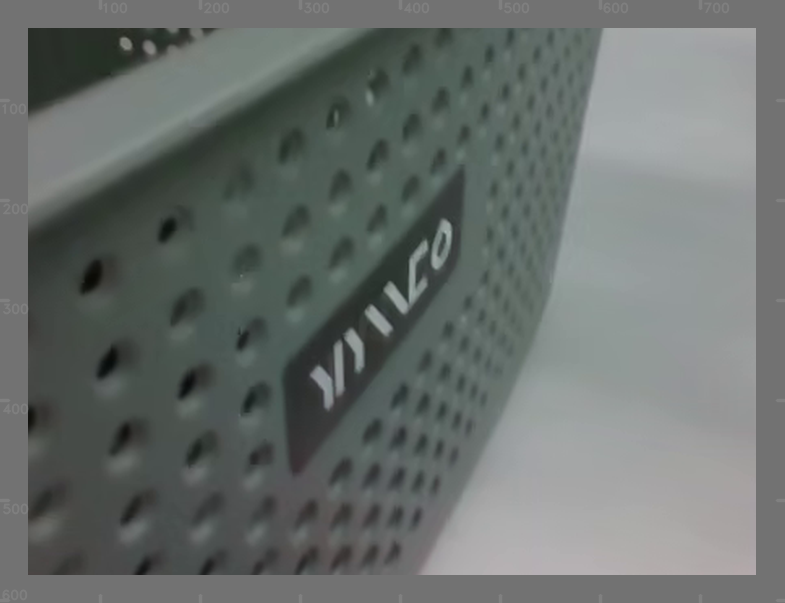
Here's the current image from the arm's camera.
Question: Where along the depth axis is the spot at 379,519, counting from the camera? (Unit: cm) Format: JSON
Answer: {"value_cm": 17.9}

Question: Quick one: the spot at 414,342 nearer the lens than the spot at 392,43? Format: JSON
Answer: {"value": false}

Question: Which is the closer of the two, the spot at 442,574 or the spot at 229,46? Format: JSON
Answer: {"value": "spot at 229,46"}

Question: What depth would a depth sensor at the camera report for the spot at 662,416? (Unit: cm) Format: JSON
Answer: {"value_cm": 29.1}

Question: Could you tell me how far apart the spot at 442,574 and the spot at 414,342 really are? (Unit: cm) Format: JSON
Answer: {"value_cm": 9.4}

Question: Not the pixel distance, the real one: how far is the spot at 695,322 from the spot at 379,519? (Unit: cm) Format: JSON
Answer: {"value_cm": 18.4}

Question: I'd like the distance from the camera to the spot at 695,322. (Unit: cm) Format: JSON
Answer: {"value_cm": 32.9}

